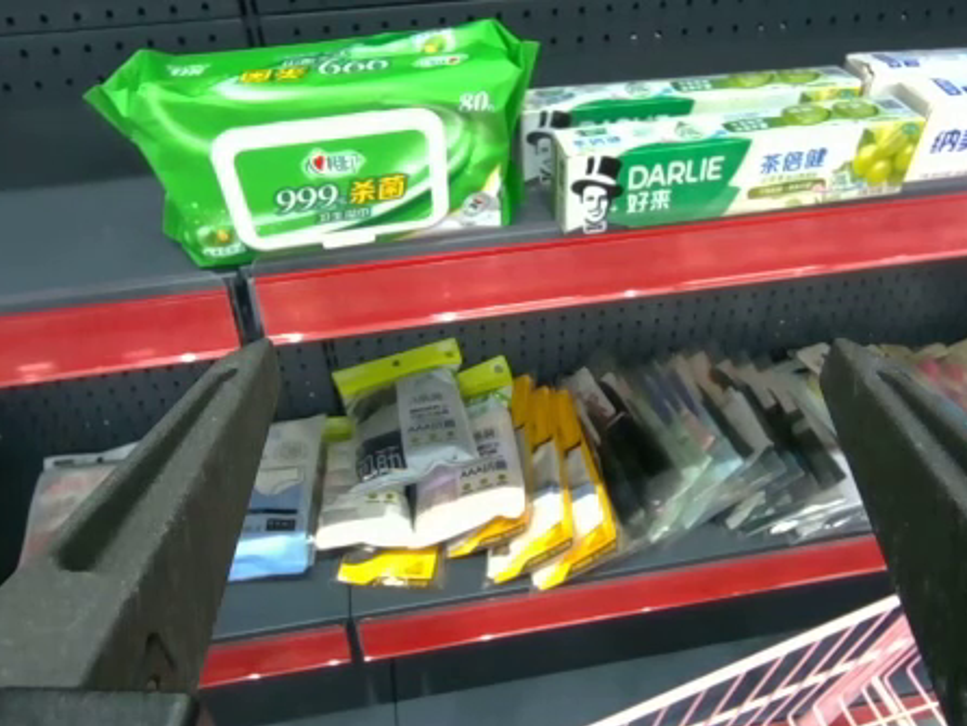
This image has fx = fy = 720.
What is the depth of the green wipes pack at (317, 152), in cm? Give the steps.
Actual size ≈ 11.0 cm
Endpoints: (308, 44), (326, 247)
Size in the image = √((326 − 308)² + (247 − 44)²) = 204 px
Distance = focal length × actual size / size in the image = 720 × 11.0 / 204 = 38.8 cm
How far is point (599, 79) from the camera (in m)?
0.629
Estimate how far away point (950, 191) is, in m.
0.506
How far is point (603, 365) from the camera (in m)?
0.908
